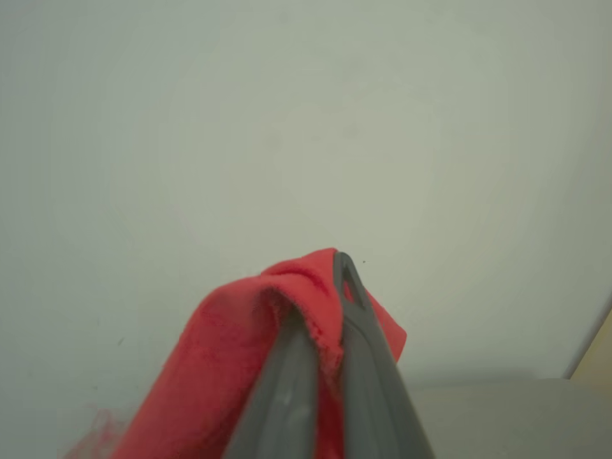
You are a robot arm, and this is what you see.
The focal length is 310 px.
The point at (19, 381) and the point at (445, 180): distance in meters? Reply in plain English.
Straight line: 0.717 metres.
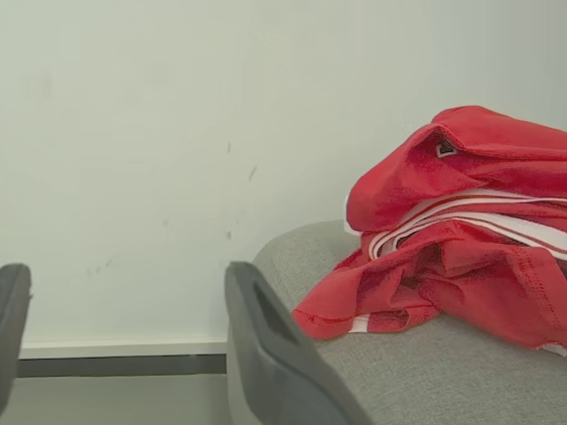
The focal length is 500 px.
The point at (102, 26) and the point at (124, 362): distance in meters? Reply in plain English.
Straight line: 0.497 metres.
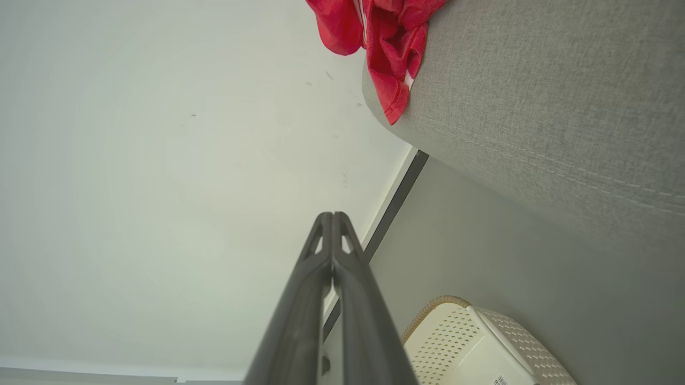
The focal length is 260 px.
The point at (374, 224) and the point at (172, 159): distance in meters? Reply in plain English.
Straight line: 0.548 metres.
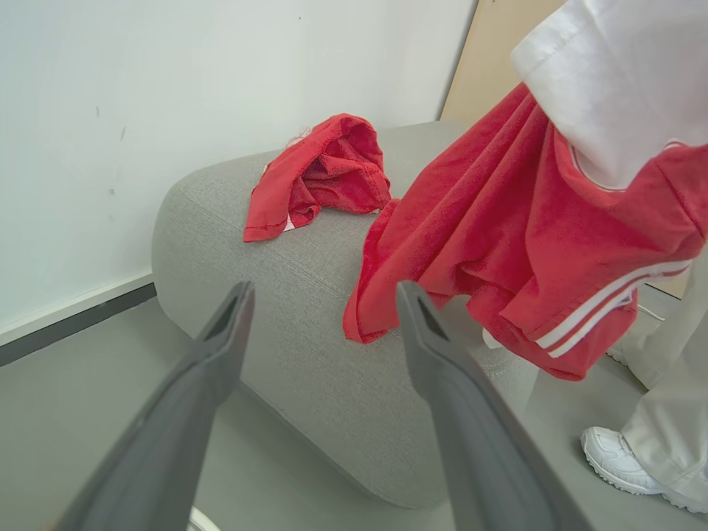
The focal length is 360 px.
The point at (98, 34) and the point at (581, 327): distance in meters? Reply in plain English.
Straight line: 0.643 metres.
